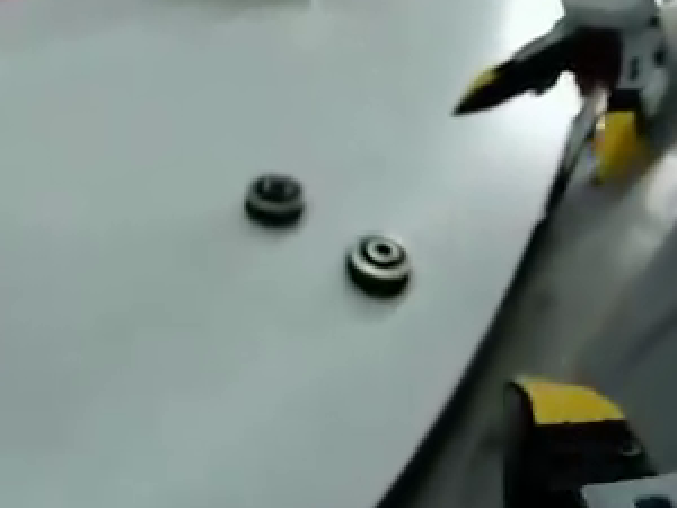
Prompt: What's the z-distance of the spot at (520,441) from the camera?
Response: 9.6 centimeters

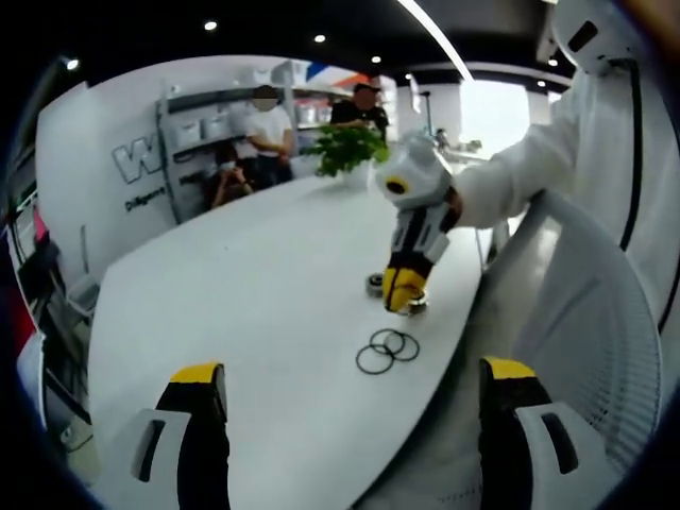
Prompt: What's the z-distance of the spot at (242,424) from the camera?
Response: 17.5 centimeters

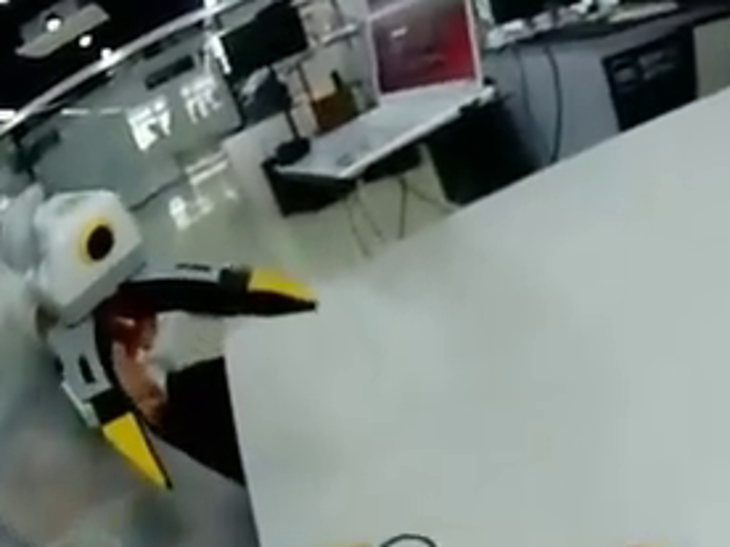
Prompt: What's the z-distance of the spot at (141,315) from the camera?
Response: 37.0 centimeters

